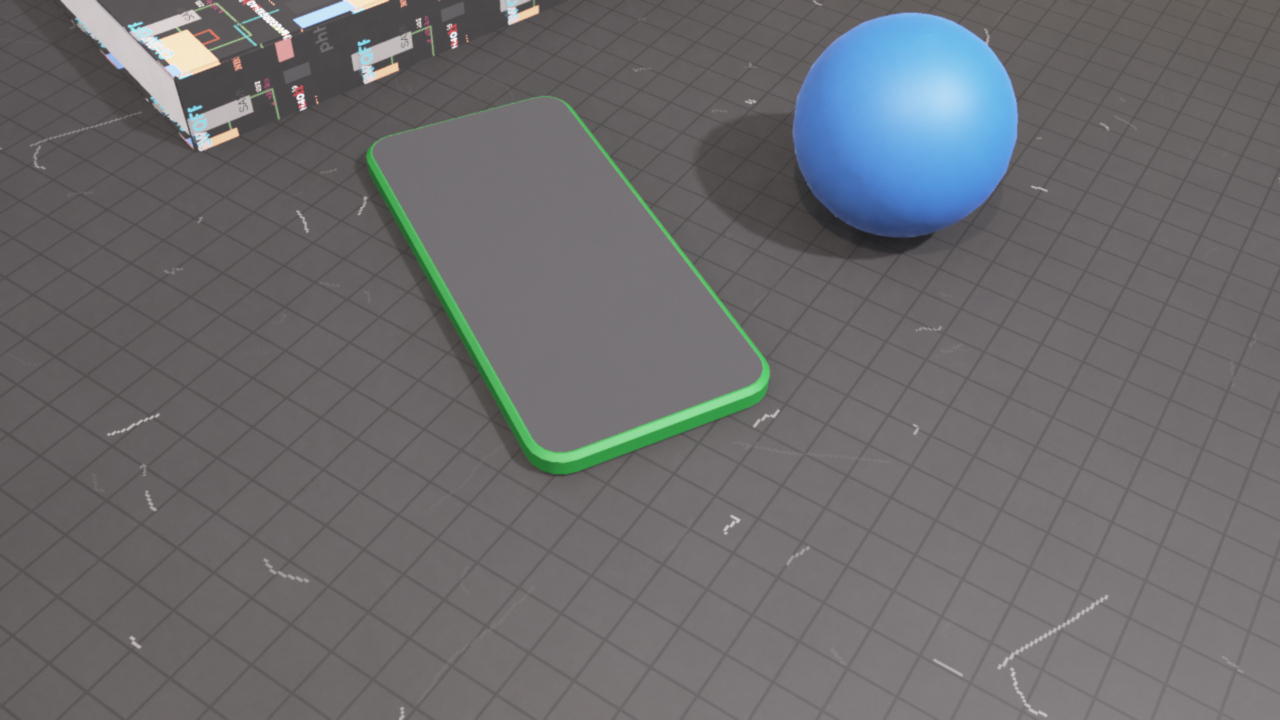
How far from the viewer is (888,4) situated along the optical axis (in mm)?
484

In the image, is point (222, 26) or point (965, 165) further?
point (222, 26)

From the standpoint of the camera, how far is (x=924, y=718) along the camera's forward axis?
0.277 m

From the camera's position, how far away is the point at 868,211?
35.9 cm

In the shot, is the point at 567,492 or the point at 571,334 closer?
the point at 567,492

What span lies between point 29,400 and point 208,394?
48 mm

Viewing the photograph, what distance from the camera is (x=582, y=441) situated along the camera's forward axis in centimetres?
31.8

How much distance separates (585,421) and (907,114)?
0.124 m

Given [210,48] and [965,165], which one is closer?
[965,165]

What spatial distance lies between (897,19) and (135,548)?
0.828ft

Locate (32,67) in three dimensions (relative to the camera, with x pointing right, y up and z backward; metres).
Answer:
(-0.217, 0.104, -0.437)

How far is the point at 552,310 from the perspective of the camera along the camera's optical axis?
1.149 ft

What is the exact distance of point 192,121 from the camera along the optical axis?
39.9 centimetres

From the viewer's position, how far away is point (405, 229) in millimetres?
374

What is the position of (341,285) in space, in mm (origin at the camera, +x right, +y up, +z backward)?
(-89, 22, -366)

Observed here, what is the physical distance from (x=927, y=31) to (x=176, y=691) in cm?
26.1

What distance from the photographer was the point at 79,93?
427 mm

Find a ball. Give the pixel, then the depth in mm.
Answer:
[905, 125], 341 mm
